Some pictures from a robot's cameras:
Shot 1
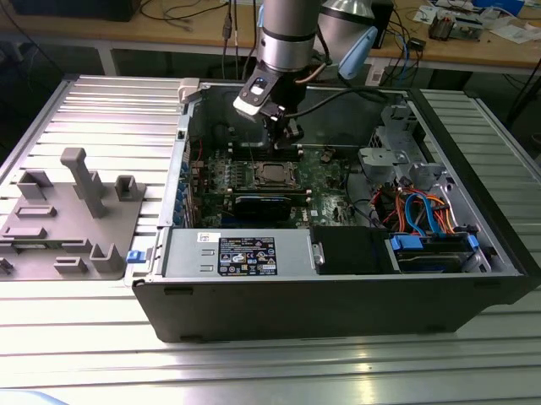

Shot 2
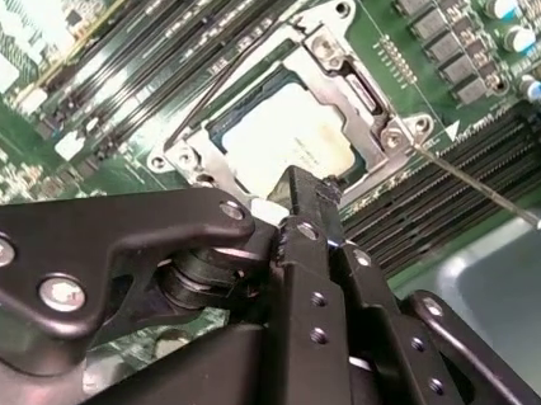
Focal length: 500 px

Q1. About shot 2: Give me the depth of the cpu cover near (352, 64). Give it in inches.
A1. about 7.4 inches

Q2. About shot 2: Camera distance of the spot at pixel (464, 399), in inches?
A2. about 4.0 inches

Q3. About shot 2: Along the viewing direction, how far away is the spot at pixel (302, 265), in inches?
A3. about 4.0 inches

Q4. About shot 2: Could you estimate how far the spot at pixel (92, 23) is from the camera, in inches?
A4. about 7.3 inches

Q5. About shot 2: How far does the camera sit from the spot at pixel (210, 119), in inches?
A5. about 7.8 inches

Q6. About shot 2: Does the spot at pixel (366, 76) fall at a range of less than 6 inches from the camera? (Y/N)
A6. N

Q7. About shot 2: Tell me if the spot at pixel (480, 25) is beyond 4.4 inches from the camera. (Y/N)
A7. Y

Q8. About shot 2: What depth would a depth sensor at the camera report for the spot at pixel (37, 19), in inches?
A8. about 7.3 inches

